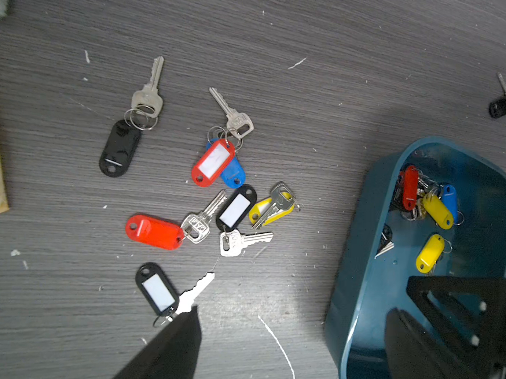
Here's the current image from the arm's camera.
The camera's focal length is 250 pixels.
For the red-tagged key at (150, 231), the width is 2.3 centimetres.
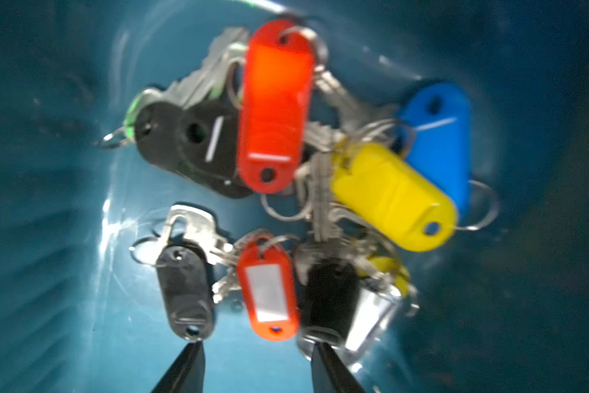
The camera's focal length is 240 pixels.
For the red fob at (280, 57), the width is 1.9 centimetres.
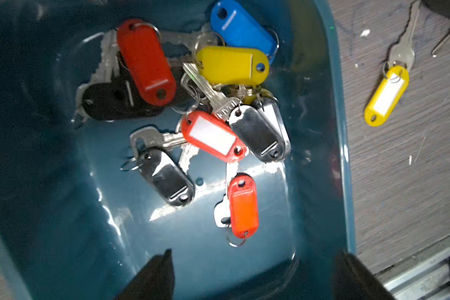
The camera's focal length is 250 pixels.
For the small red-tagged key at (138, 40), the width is 2.2 centimetres.
